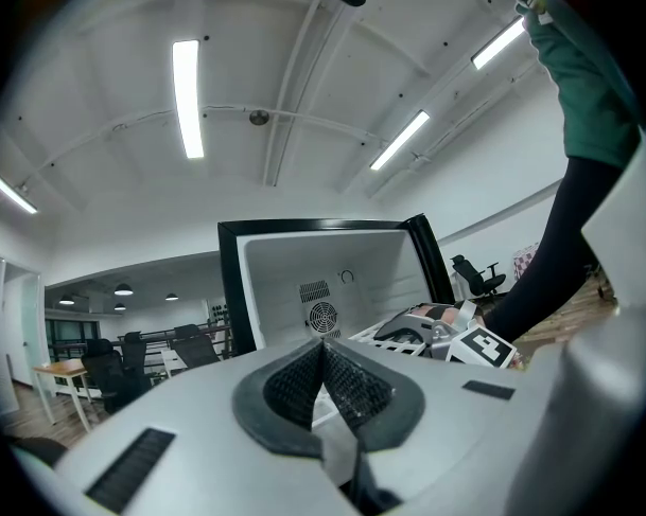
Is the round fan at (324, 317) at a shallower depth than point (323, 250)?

no

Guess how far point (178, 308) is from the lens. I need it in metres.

Looks like 2.624 m.

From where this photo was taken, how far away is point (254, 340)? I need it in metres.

0.152 m, roughly.

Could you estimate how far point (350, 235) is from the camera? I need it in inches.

Looks like 11.0 in.

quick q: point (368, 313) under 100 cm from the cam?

yes

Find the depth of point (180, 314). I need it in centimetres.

262.6 cm or so.

